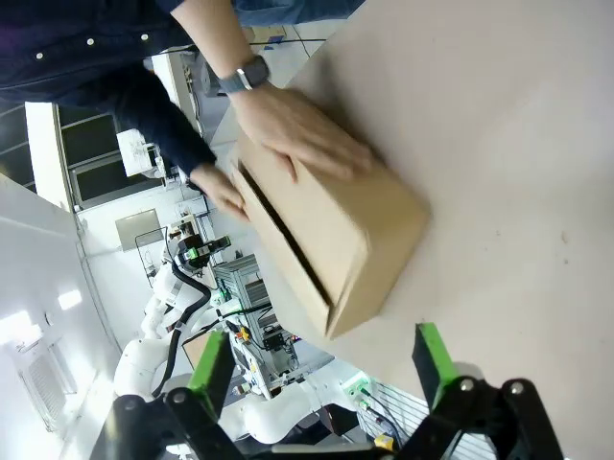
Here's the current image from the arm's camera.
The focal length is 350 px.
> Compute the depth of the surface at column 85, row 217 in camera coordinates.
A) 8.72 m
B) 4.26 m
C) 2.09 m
B
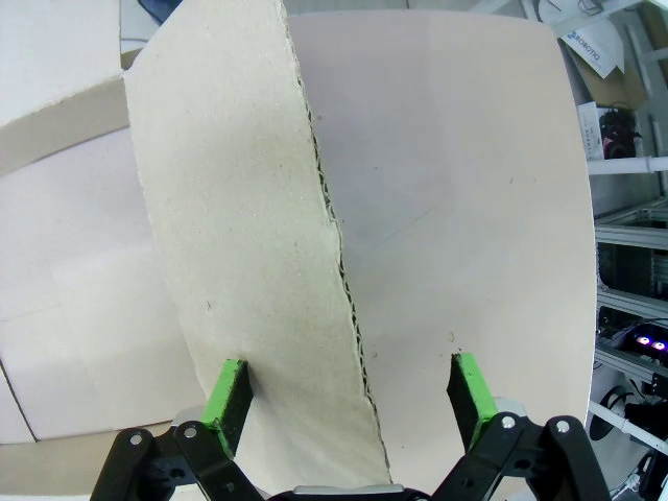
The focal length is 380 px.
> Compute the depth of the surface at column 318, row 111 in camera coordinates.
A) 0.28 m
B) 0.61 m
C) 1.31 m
A
